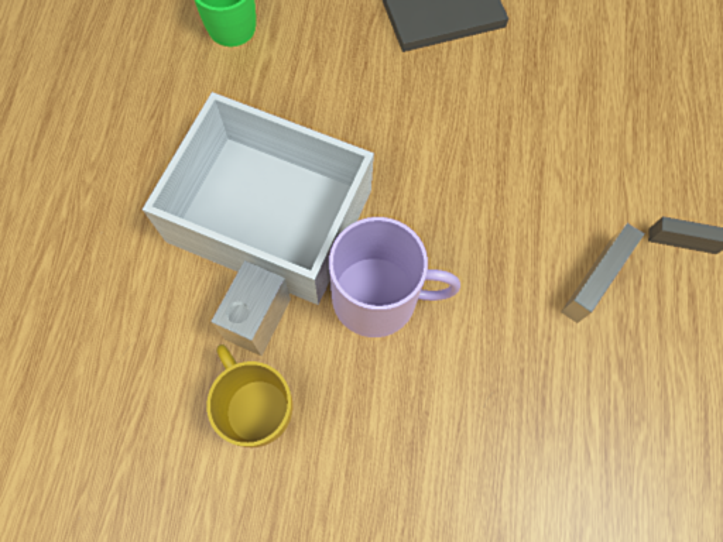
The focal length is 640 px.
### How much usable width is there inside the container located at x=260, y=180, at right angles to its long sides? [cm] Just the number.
13

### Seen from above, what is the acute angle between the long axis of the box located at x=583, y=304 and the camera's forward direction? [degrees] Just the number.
34

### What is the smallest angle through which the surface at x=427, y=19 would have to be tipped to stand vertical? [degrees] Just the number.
90

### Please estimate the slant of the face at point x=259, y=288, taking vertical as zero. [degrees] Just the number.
90

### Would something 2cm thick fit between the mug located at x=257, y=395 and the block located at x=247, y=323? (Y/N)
N

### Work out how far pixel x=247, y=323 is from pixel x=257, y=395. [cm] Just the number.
9

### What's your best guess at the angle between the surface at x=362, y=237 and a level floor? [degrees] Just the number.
90

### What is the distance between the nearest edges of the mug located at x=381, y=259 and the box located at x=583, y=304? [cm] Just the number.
11

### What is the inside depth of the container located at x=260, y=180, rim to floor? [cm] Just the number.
8

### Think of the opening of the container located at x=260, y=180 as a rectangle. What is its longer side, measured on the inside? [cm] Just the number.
17

